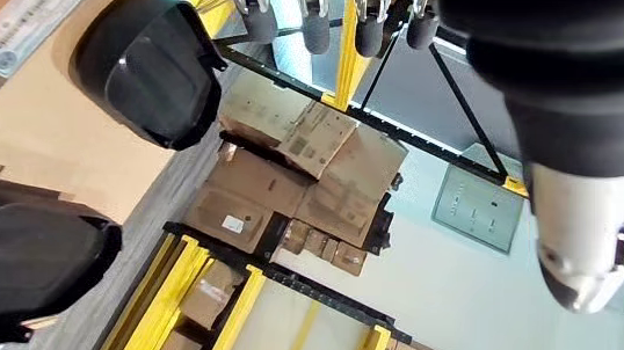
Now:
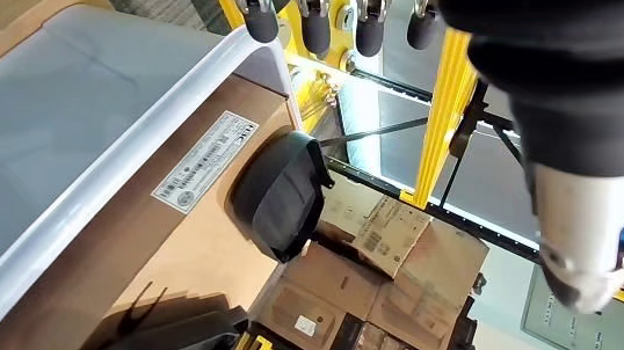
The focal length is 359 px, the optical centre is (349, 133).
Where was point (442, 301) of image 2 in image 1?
[363, 197]
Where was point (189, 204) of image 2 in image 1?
[11, 67]
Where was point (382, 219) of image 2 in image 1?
[308, 125]
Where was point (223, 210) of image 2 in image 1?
[68, 79]
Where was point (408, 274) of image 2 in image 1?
[333, 175]
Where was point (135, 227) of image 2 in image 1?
out of view
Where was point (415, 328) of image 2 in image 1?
[338, 221]
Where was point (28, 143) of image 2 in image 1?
out of view
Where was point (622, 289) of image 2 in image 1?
[511, 178]
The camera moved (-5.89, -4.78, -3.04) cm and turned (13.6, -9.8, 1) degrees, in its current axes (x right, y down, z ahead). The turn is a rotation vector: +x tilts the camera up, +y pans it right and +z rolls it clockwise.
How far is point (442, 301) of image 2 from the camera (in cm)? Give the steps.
Same point in image 1: (363, 197)
Lens distortion: small
Corrected for the turn = (363, 197) rotated by (-13.6, 9.8, -1) degrees = (431, 293)
Shift in x = 431 - 442 = -11 px
Pixels from centre = 431 - 349 = 82 px
Depth = (focal length × move right - pixels from centre × move ahead) / shift = (359 × (-5.89) - 82 × (-3.04)) / (-11) = (-2114.51 - (-249.28)) / (-11) = -1865.23 / (-11) = 169.6 cm
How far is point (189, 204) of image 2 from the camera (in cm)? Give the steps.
Same point in image 1: (11, 67)
Lens distortion: small
Corrected for the turn = (11, 67) rotated by (-13.6, 9.8, -1) degrees = (114, 161)
Shift in x = 114 - 189 = -75 px
Pixels from centre = 114 - 349 = -235 px
Depth = (focal length × move right - pixels from centre × move ahead) / shift = (359 × (-5.89) - (-235) × (-3.04)) / (-75) = (-2114.51 - 714.4) / (-75) = -2828.91 / (-75) = 37.7 cm
